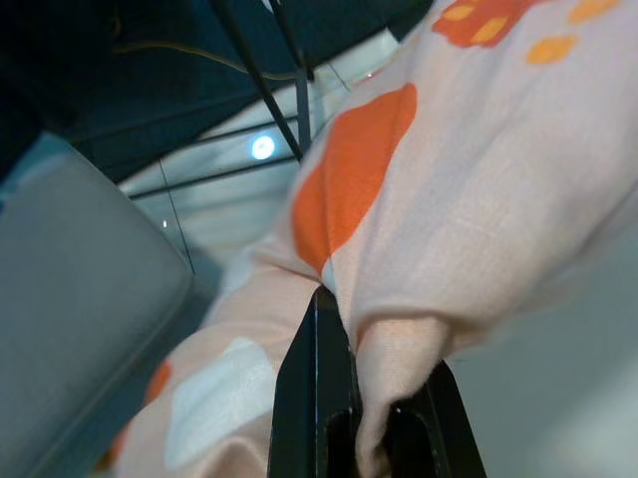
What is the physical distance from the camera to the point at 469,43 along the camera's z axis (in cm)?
9.5

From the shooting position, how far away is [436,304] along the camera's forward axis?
6.1 centimetres

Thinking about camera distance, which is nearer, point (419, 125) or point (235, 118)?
point (419, 125)

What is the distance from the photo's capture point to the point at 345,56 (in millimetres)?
1056

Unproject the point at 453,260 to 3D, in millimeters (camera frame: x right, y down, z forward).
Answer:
(20, 4, 61)

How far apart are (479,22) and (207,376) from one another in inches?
4.71

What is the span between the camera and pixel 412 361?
6.1 centimetres

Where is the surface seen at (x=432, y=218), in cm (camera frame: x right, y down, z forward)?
(1.9, -0.3, 6.7)

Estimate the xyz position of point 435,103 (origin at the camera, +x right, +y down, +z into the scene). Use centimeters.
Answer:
(2.6, -3.0, 8.8)

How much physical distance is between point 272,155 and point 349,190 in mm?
909

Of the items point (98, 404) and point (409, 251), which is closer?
point (409, 251)

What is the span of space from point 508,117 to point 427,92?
2.3 centimetres

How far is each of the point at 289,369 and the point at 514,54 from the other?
3.16 inches

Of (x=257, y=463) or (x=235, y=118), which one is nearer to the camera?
(x=257, y=463)

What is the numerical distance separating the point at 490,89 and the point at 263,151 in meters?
0.931

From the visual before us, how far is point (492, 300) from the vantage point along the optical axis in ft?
0.197

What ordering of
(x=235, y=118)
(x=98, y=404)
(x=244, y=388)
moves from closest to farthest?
(x=244, y=388), (x=98, y=404), (x=235, y=118)

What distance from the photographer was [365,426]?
63mm

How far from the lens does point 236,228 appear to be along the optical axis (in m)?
0.919

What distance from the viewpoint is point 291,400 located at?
0.227 feet

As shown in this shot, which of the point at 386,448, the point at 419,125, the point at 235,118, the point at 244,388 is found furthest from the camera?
the point at 235,118

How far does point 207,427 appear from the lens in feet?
0.339
